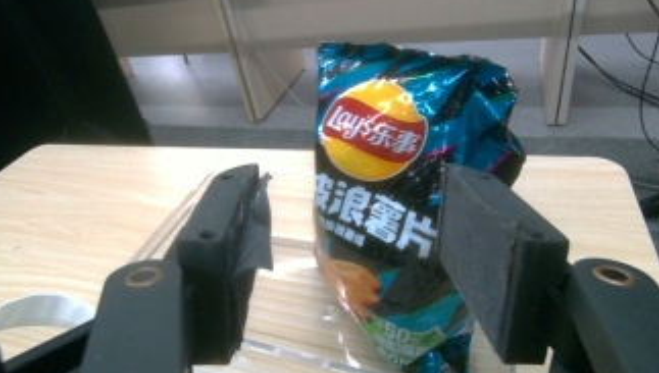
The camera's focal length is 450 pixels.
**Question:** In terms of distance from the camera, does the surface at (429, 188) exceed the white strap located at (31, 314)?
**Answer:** no

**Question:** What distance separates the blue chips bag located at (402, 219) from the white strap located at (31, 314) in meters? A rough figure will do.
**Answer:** 0.24 meters

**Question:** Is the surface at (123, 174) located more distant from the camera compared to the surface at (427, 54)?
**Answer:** yes

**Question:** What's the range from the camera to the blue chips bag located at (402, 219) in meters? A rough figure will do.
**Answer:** 0.24 meters

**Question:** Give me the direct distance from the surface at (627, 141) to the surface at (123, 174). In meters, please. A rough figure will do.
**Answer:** 1.52 meters

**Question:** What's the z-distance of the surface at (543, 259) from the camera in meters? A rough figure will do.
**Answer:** 0.07 meters

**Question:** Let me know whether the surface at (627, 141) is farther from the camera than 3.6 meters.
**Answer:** no

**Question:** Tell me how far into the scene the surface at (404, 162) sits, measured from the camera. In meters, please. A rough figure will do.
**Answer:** 0.24 meters

